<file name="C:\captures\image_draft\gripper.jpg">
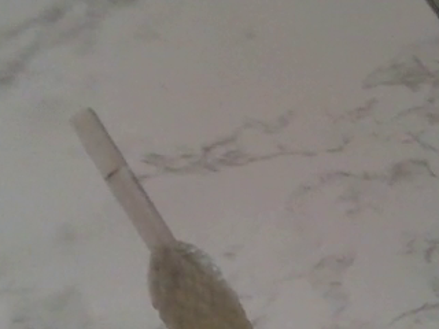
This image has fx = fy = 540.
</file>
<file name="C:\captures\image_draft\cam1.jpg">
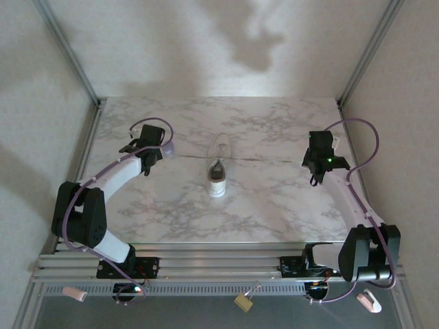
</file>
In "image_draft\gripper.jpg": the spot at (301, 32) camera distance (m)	0.302
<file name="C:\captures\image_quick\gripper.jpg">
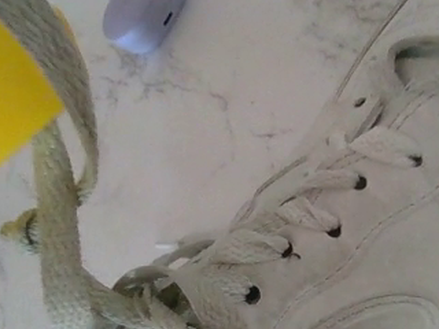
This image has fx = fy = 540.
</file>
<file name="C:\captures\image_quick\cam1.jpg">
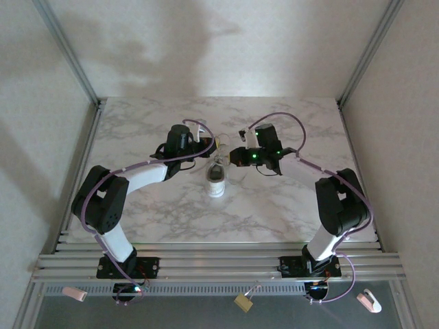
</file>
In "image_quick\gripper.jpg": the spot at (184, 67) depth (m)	0.318
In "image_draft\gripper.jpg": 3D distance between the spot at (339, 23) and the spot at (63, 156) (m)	0.164
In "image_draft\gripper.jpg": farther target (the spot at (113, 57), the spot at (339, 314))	spot at (113, 57)
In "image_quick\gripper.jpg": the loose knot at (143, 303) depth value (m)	0.118
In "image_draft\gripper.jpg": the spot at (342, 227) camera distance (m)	0.258
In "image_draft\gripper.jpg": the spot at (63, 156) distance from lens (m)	0.268
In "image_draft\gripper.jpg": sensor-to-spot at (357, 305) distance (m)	0.243
